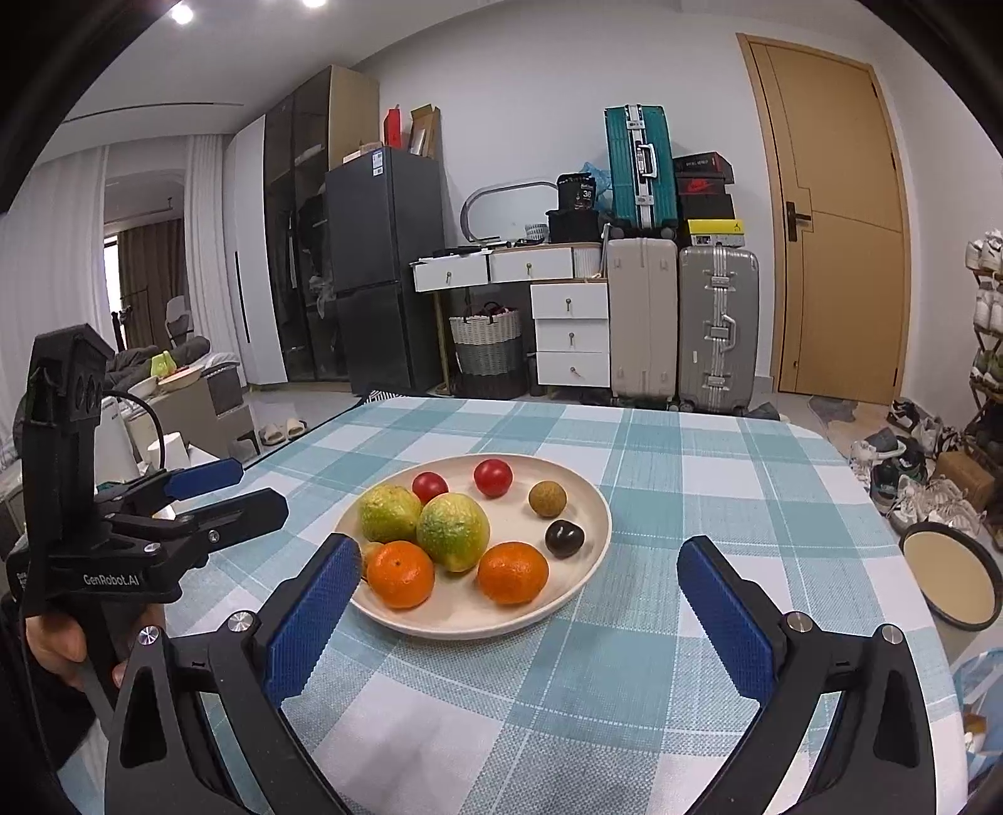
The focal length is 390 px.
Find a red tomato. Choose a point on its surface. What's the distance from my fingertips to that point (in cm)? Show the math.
Where the fingertips would meet: pixel (522, 539), depth: about 12.9 cm
Red tomato: pixel (493, 476), depth: about 33.5 cm
Forward = object depth - fingertip depth = 33.5 - 12.9 = 20.6 cm
Right of the fingertips: about -2.4 cm
Down from the fingertips: about 0.1 cm
Straight-line distance = sqrt(forward^2 + right^2 + down^2) = sqrt(20.6^2 + (-2.4)^2 + 0.1^2) = 20.7 cm
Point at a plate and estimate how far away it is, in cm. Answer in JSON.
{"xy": [457, 612], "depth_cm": 21.9}
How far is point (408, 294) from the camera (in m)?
2.009
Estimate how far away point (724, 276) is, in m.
1.387
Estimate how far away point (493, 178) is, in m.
1.956
